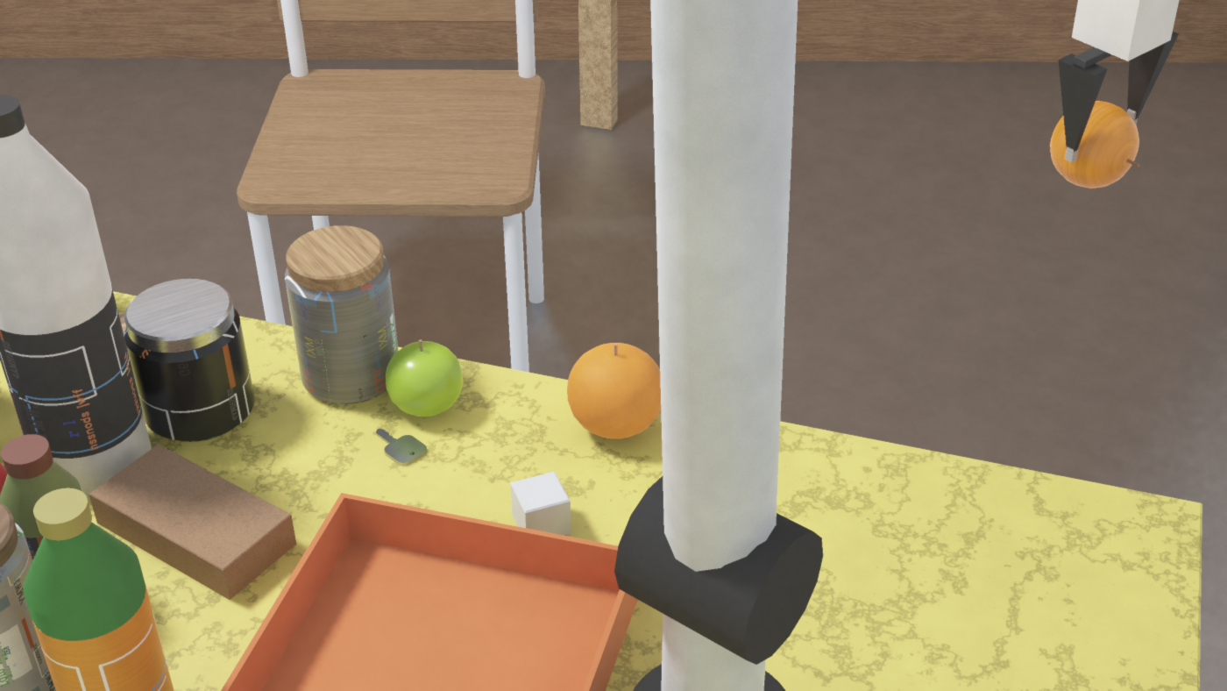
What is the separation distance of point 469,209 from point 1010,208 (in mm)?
1307

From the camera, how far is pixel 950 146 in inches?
129.26

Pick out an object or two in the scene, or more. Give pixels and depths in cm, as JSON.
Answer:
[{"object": "jar", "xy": [188, 359], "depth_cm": 116.8}]

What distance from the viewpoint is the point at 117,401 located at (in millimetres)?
1142

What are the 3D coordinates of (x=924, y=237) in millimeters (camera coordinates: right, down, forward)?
(606, -211, 3003)

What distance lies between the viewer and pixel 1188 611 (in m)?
1.074

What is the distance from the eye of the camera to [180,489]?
3.712 feet

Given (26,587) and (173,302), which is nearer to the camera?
(26,587)

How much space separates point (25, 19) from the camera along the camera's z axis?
3.569 metres

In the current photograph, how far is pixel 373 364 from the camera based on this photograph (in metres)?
1.238

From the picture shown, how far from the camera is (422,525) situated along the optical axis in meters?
1.102

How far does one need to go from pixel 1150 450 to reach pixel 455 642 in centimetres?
175.1

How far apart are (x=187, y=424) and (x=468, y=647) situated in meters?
0.316

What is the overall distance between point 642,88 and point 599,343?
962 millimetres

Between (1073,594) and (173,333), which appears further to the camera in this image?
(173,333)

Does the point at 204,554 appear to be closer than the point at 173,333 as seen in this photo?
Yes

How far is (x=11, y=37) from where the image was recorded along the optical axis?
3597mm

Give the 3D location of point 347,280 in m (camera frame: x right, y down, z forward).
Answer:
(-0.205, -0.050, 1.184)
